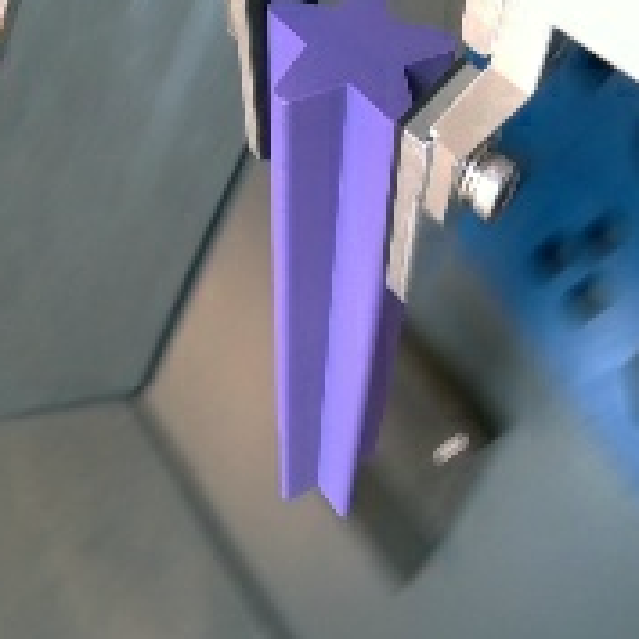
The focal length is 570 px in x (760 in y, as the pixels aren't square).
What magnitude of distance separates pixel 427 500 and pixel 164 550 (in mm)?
243

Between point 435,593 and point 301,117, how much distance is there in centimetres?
35.4

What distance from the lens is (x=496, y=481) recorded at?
15.21 inches

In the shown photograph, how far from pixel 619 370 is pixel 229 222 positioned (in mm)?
335

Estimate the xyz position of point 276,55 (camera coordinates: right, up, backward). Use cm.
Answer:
(-1.0, 4.7, -13.2)

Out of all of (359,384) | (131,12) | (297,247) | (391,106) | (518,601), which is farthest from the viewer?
(131,12)

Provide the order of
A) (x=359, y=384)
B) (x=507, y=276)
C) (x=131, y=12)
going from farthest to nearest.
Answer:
(x=131, y=12) → (x=507, y=276) → (x=359, y=384)

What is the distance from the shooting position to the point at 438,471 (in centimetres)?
40.1

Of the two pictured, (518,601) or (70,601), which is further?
(70,601)

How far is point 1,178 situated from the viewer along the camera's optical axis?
49.3 centimetres

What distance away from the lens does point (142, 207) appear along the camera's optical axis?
1.667 ft

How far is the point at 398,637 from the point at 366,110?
374 millimetres

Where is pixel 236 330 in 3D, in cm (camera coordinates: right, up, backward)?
(-7.5, -0.7, -50.9)

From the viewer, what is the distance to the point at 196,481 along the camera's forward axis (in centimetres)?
53.1

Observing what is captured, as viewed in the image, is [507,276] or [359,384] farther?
[507,276]

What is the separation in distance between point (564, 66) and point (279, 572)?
35.8 centimetres

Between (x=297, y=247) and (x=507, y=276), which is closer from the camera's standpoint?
(x=297, y=247)

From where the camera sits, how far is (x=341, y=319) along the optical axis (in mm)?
159

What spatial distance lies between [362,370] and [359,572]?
0.310 metres

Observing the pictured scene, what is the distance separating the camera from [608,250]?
32.0 centimetres

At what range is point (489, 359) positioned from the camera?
1.282 ft

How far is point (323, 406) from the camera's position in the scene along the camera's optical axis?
0.632 ft

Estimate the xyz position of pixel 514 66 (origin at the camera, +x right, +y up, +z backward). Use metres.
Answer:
(0.034, 0.033, -0.097)
